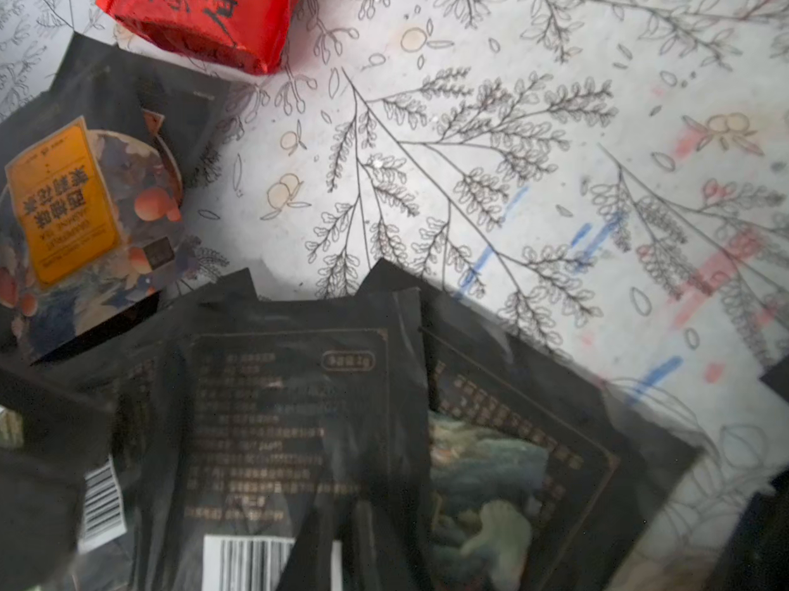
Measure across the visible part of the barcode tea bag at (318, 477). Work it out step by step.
Real span ≈ 8.0 cm
Edge pixels: (142, 483), (428, 474)
Span in pixels = sqrt((428 - 142)^2 + (483 - 474)^2) = 286 px
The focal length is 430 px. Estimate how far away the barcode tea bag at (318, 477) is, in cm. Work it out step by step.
Depth = focal length * real span / span in pixels = 430 * 8.0 / 286 = 12.0 cm
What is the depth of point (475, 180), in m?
0.132
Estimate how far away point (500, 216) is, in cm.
12.7
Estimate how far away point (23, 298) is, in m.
0.159
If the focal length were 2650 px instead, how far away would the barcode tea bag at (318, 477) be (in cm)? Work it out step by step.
Depth = focal length * real span / span in pixels = 2650 * 8.0 / 286 = 74.1 cm
